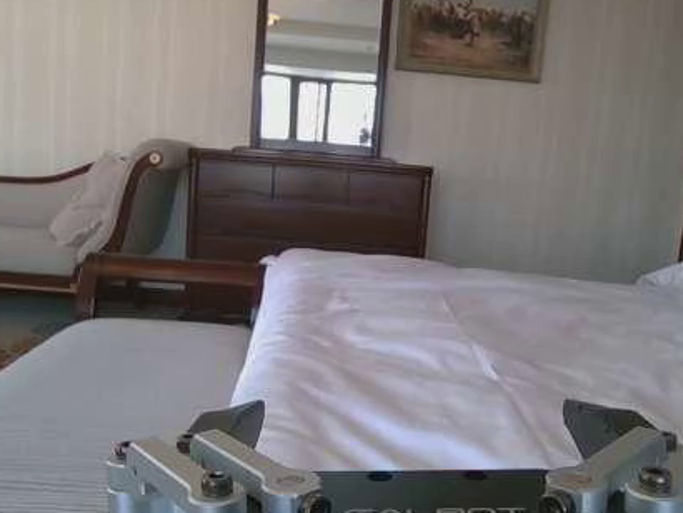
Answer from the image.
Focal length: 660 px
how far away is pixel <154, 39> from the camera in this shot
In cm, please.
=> Approximately 350.0 centimeters.
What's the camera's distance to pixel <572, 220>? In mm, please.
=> Approximately 3666 millimeters.
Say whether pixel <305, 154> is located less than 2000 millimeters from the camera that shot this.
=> No.
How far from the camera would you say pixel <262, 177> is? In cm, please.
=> Approximately 312.9 centimeters.
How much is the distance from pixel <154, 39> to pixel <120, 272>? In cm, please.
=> Approximately 220.2 centimeters.
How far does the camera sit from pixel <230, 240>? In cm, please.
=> Approximately 316.0 centimeters.
